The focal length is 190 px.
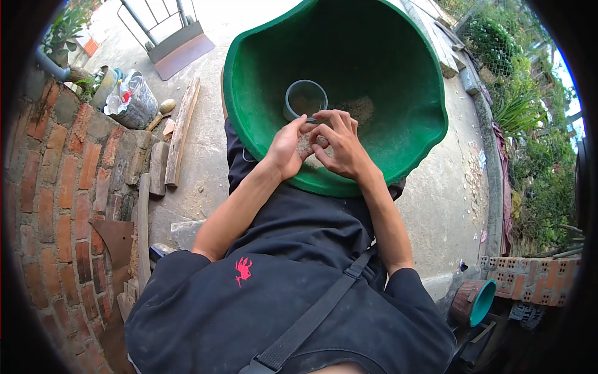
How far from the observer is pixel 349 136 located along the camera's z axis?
1.112 ft

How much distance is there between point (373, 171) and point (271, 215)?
208 millimetres

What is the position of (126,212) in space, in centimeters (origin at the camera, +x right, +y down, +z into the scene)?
(-88.8, 13.8, 69.1)

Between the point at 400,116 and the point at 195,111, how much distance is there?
0.99 meters

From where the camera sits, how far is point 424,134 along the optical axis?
14.26 inches

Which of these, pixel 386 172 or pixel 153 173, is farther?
pixel 153 173

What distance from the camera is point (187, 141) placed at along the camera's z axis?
87.7cm

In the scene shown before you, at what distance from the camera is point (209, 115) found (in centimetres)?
91.0

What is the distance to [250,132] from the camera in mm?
355

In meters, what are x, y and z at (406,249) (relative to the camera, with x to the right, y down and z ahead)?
(0.231, 0.134, 0.344)

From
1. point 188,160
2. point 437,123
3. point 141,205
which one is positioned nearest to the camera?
point 437,123

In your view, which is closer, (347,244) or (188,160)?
(347,244)

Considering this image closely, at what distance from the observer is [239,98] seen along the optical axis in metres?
0.34

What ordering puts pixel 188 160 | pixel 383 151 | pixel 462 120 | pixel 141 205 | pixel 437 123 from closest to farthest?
1. pixel 437 123
2. pixel 383 151
3. pixel 141 205
4. pixel 188 160
5. pixel 462 120

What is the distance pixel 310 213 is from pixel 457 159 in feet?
4.49

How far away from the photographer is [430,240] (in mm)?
915

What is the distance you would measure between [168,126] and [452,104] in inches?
82.10

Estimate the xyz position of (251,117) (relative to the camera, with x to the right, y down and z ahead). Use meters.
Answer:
(-0.096, -0.145, 0.380)

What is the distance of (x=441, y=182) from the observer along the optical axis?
986mm

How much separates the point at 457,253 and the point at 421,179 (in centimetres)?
61.2

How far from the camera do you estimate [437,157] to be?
3.301 feet

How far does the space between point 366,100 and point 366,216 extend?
1.069 feet

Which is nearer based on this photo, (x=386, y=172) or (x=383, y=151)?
(x=386, y=172)
